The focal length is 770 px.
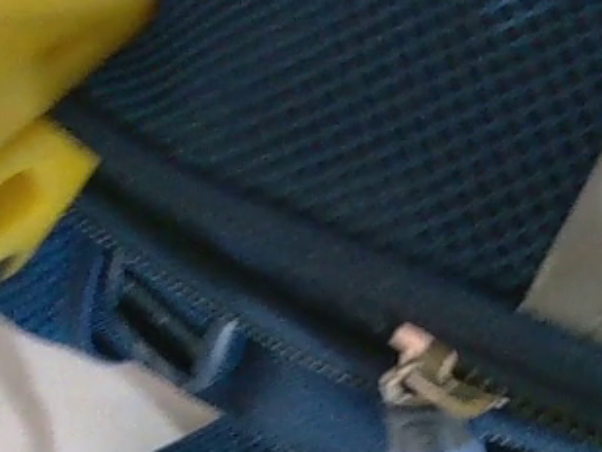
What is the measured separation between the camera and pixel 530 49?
0.264 feet

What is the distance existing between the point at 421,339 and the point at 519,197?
20 mm

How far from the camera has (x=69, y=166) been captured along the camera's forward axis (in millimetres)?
102

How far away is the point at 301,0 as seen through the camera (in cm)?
9.1

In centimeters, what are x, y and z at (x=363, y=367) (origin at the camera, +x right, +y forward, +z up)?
(0.8, 9.6, -1.8)

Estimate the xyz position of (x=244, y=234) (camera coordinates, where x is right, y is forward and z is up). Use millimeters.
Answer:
(-7, 97, -1)

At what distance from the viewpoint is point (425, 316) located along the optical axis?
87 millimetres

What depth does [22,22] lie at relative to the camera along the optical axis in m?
0.079

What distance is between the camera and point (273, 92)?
3.66 inches

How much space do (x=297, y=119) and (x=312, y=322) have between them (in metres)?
0.026

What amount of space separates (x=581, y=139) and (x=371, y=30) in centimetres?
2.6

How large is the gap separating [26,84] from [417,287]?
0.047m

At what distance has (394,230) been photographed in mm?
89

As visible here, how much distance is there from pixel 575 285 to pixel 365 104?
31 mm

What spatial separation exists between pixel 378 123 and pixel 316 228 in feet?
0.048

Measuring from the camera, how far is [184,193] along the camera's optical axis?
0.328ft

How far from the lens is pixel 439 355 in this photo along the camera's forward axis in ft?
0.290

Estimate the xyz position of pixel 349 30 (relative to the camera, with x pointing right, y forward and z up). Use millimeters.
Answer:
(6, 88, 22)
